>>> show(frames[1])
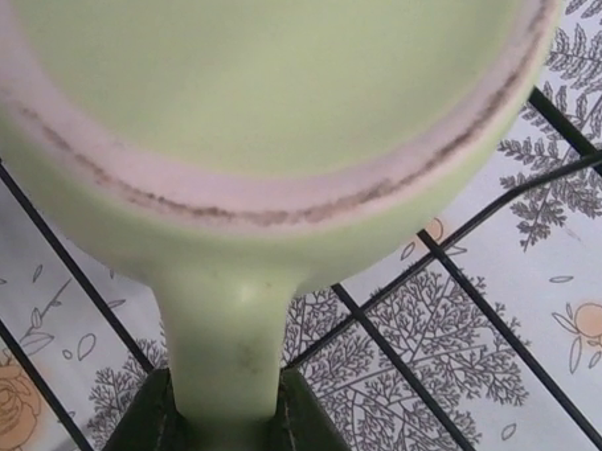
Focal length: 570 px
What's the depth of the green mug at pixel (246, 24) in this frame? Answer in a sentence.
The green mug at pixel (246, 24) is at a depth of 56 millimeters.
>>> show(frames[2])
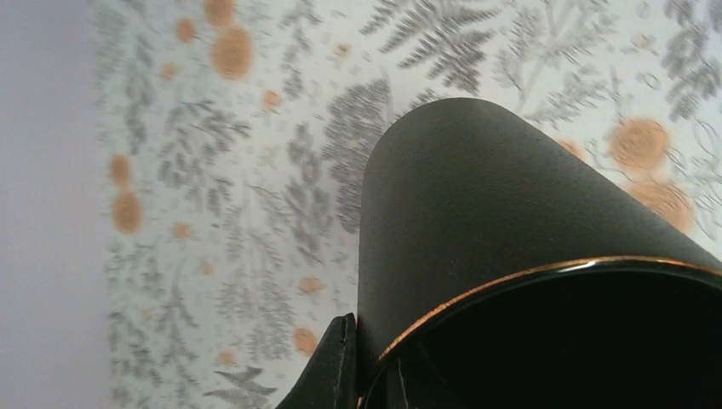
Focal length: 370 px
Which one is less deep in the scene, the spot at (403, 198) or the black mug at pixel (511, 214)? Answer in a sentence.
Looking at the spot at (403, 198) and the black mug at pixel (511, 214), what sits nearer the lens is the black mug at pixel (511, 214).
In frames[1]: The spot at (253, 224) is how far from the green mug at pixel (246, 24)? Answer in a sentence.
distance from the green mug at pixel (246, 24) to the spot at (253, 224) is roughly 20 millimeters
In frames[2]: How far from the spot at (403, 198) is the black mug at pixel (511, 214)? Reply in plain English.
Straight-line distance, the black mug at pixel (511, 214) to the spot at (403, 198): 32 millimeters.
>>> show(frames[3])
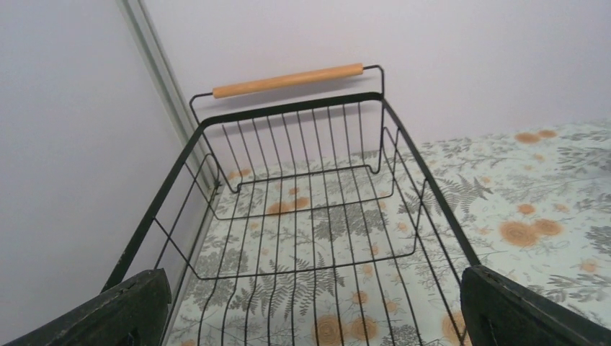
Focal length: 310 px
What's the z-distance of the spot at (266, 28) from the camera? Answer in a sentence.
As far as I can tell, the spot at (266, 28) is 520 millimeters from the camera.
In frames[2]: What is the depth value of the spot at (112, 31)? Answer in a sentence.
As far as I can tell, the spot at (112, 31) is 335 millimeters from the camera.
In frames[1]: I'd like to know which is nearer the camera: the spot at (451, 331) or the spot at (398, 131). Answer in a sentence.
The spot at (451, 331) and the spot at (398, 131) differ in depth, and the closer of them is the spot at (398, 131).
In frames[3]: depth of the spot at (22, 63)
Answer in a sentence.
The camera is separated from the spot at (22, 63) by 312 millimeters.
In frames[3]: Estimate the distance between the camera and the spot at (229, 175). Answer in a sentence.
The camera sees the spot at (229, 175) at a depth of 667 millimeters.
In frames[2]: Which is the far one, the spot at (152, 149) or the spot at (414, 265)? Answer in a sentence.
Of the pair the spot at (152, 149) and the spot at (414, 265), the one farther out is the spot at (152, 149).
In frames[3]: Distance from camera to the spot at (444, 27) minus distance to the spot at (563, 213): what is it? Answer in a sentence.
The front-to-back separation from the spot at (563, 213) back to the spot at (444, 27) is 79 millimeters.
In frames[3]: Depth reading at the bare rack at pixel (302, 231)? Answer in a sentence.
Relative to the camera, the bare rack at pixel (302, 231) sits at a depth of 499 millimeters.
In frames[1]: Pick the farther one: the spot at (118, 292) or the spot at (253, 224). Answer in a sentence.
Comparing the spot at (253, 224) and the spot at (118, 292), the more distant object is the spot at (118, 292).
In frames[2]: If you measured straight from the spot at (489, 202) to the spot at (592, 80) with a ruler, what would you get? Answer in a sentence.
The direct distance between the spot at (489, 202) and the spot at (592, 80) works out to 183 millimeters.
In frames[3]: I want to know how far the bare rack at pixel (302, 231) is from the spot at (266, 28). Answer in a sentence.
The actual distance between the bare rack at pixel (302, 231) and the spot at (266, 28) is close to 341 millimeters.
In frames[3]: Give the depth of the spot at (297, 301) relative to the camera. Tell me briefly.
The spot at (297, 301) sits 399 millimeters from the camera.
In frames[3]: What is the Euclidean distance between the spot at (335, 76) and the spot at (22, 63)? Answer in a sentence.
Measured in 3D, the distance from the spot at (335, 76) to the spot at (22, 63) is 388 millimeters.
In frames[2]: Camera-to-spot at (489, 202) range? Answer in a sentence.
The distance from the camera to the spot at (489, 202) is 78 millimeters.
